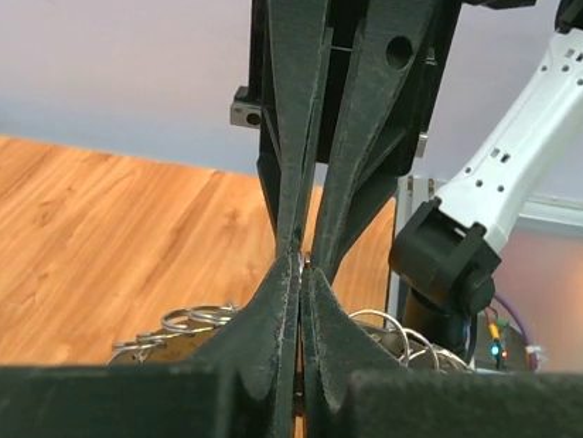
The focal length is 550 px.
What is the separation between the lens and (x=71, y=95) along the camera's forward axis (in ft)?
2.775

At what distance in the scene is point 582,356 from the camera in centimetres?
55.7

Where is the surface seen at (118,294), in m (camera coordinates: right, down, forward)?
(-0.183, 0.079, 0.590)

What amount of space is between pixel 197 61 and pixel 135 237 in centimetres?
27.0

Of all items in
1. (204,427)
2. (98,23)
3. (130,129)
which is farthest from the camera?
(130,129)

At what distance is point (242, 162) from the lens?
852mm

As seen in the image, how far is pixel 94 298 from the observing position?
1.909 ft

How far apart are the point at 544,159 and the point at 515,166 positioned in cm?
2.5

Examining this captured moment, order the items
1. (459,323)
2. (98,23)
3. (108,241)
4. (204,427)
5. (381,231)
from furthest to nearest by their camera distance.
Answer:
(98,23) > (381,231) > (108,241) > (459,323) > (204,427)

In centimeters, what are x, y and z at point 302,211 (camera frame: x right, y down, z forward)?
(0.3, -0.2, 16.3)

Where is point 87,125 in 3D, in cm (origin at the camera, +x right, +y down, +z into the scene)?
(-32.2, -14.7, 87.1)

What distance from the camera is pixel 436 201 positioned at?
0.482m

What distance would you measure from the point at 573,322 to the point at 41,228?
622 mm

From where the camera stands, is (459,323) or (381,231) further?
(381,231)

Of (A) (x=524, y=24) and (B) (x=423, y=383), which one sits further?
(A) (x=524, y=24)

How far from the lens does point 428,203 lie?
488 millimetres

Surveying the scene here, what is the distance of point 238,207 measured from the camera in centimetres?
72.9

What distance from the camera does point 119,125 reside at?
0.859 meters

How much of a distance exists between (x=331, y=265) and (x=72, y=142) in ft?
2.715

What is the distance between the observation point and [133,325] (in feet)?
1.824

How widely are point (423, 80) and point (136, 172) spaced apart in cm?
64.9

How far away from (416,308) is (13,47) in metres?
0.699

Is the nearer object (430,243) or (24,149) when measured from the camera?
(430,243)
